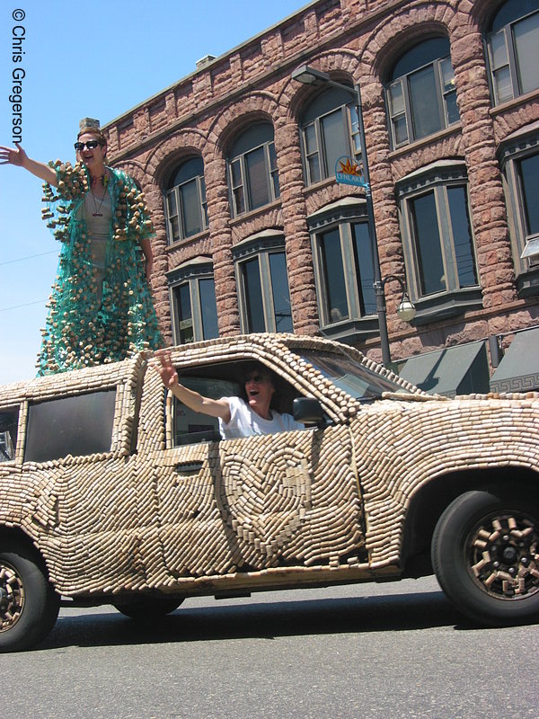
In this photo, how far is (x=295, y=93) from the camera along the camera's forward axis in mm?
24609

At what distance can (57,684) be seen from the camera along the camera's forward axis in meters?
4.91

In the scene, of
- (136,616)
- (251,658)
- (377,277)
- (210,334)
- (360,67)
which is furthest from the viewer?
(210,334)

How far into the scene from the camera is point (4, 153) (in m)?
8.54

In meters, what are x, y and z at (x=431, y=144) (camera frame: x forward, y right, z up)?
(21.84, 3.73, 4.95)

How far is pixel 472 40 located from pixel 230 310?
9.51 m

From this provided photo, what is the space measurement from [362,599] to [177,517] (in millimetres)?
2423

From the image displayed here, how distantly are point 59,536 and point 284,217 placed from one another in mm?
19220

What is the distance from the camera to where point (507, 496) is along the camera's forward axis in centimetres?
496

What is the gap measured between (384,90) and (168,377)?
18690mm

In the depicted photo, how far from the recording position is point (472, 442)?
5051mm

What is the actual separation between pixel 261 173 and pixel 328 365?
2045 centimetres

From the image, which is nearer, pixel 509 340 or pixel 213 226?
pixel 509 340

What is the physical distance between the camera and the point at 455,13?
69.8 ft

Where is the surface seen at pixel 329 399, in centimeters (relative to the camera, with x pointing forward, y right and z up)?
(568, 36, -24)

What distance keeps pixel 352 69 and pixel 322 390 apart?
19062 millimetres

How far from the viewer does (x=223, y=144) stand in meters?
26.8

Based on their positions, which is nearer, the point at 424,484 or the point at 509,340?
the point at 424,484

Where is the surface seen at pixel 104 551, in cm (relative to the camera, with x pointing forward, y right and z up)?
(621, -108, -125)

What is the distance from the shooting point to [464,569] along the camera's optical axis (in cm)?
497

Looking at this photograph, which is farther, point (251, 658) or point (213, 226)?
point (213, 226)

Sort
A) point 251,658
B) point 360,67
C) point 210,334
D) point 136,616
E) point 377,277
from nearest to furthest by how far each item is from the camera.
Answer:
point 251,658 → point 136,616 → point 377,277 → point 360,67 → point 210,334

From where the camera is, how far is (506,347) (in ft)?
66.3
